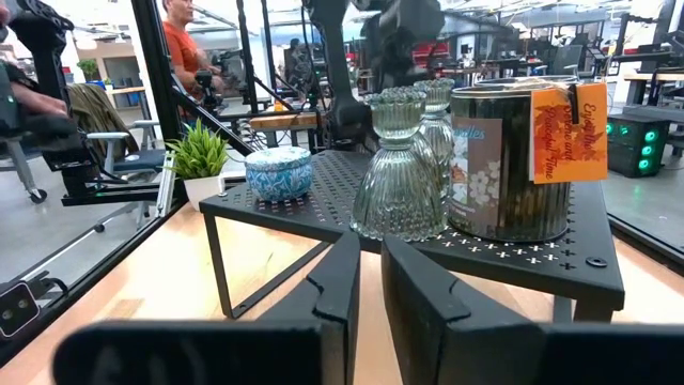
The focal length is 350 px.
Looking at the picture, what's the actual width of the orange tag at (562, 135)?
approximately 3.8cm
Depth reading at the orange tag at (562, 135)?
approximately 18.1cm
